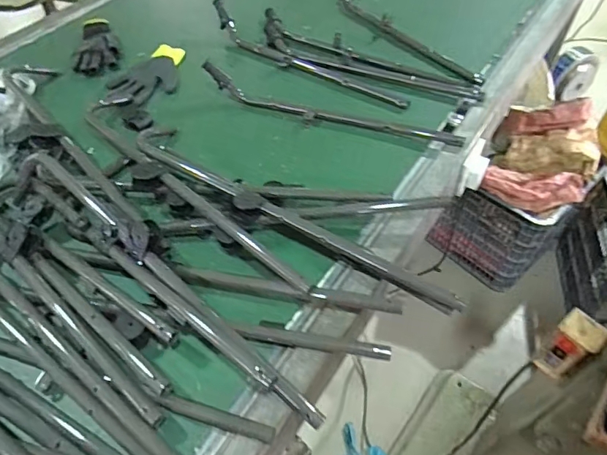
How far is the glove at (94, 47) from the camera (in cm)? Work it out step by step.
Edges: (97, 18), (97, 75)
Physical size ≈ 14.0 cm
Size in the image = 75 - 18 = 57 px
Focal length ≈ 460 px
Distance = focal length · physical size / size in the image = 460 · 14.0 / 57 = 113.0 cm
